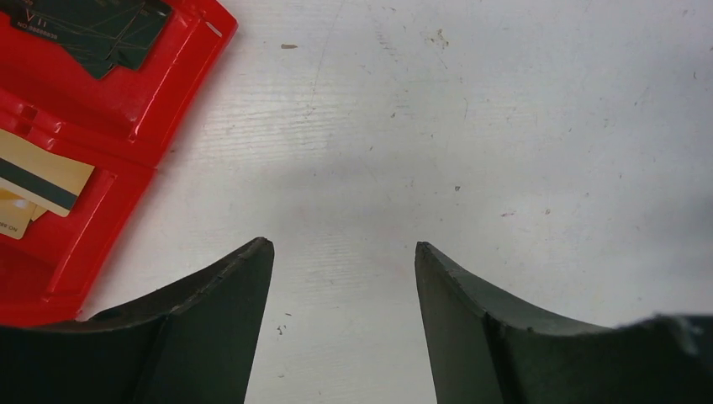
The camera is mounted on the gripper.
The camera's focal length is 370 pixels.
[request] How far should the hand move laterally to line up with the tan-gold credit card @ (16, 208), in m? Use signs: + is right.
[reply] -0.249
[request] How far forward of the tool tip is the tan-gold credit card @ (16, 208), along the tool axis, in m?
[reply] 0.085
